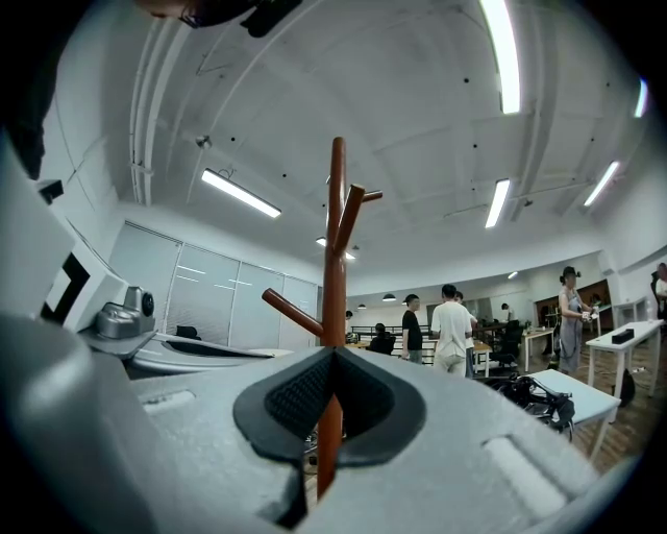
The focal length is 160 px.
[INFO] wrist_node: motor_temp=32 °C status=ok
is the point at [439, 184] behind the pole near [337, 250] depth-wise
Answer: Yes.
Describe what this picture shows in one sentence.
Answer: A wide-angle view from a gripper shows a reddish-brown pegged stand between its dark jaws, in a bright white room with long ceiling lights, white tables and several people in the background.
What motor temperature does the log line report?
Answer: The log line reports a motor temperature of 32 °C.
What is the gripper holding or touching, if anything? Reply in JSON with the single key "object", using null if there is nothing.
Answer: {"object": "reddish-brown pole with short branching pegs"}
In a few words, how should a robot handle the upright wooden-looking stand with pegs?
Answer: Grip the main pole, avoiding the pegs.
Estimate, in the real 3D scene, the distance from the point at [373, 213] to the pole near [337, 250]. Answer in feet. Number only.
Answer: 11.8
